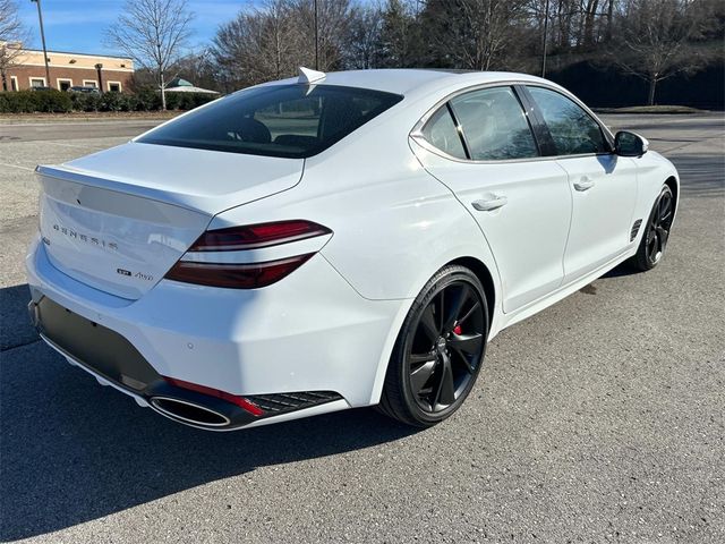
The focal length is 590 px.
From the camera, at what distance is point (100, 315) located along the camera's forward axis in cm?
227

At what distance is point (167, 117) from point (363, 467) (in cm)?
3595

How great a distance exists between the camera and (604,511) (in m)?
2.30

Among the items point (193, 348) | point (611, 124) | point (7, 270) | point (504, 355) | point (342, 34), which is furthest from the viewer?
point (342, 34)

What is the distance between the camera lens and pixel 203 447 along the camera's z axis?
2699 mm

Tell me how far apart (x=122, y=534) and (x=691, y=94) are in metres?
51.3

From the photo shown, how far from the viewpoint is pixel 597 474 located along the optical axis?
2.52 metres

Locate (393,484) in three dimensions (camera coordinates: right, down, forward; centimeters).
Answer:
(13, 88, 245)

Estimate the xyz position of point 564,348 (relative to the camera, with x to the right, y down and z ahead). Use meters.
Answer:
(1.27, 0.48, 3.73)

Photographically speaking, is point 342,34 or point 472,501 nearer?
point 472,501

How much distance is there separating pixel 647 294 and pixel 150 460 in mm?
3879

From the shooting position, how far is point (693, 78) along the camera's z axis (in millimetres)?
43844

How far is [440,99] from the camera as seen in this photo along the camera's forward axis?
289cm

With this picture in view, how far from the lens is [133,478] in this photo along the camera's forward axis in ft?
8.11

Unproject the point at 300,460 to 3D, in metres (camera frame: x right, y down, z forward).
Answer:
(-0.27, 0.83, 2.61)

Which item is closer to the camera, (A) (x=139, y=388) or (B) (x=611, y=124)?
(A) (x=139, y=388)

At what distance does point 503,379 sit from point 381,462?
1.06 meters

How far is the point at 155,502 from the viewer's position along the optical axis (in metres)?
2.34

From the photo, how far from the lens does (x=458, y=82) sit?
3.07m

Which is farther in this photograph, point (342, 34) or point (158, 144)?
point (342, 34)

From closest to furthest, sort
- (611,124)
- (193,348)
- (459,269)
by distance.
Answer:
1. (193,348)
2. (459,269)
3. (611,124)

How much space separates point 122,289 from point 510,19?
45.5 meters

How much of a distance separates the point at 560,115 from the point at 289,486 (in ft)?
9.10
